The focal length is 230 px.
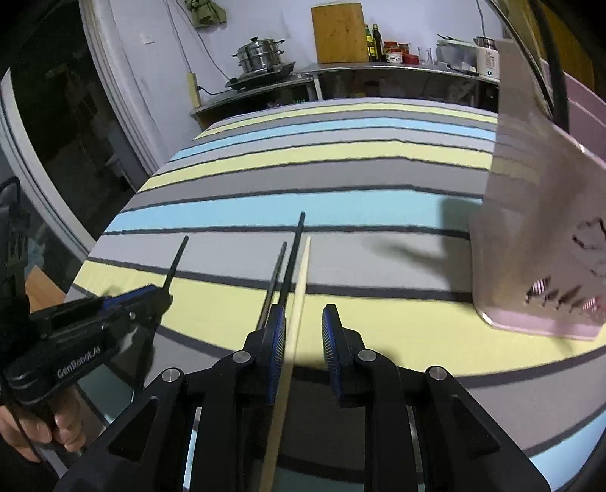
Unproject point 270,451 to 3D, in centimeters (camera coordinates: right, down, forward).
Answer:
(-1.5, 9.9, 8.5)

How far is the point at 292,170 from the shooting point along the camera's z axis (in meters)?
0.242

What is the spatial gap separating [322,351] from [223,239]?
128mm

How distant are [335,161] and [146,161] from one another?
51.56 inches

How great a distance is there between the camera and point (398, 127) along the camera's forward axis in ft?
0.899

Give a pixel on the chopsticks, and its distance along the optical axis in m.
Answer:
(287, 280), 0.151 m

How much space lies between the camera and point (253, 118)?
450 millimetres

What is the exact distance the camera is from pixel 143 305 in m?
0.136

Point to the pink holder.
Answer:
(538,235)

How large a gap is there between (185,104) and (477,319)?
147.7 centimetres

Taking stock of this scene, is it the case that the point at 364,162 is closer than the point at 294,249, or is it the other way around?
the point at 294,249

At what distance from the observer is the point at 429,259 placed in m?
0.135

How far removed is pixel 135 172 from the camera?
1.483 meters

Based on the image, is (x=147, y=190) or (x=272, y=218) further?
(x=147, y=190)

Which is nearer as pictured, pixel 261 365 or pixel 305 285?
pixel 261 365

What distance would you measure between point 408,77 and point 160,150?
57.77 inches

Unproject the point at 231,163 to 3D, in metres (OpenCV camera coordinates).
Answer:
(-0.095, -0.126, 0.296)

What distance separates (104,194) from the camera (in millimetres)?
2164

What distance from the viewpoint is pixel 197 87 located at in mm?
1009
